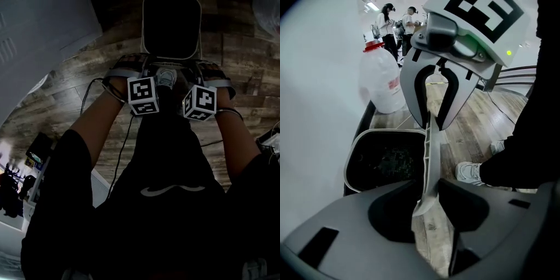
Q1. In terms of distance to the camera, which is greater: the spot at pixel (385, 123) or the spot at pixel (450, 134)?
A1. the spot at pixel (385, 123)

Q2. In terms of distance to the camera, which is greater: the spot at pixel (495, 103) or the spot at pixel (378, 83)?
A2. the spot at pixel (495, 103)

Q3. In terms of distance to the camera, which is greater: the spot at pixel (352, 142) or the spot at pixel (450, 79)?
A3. the spot at pixel (352, 142)

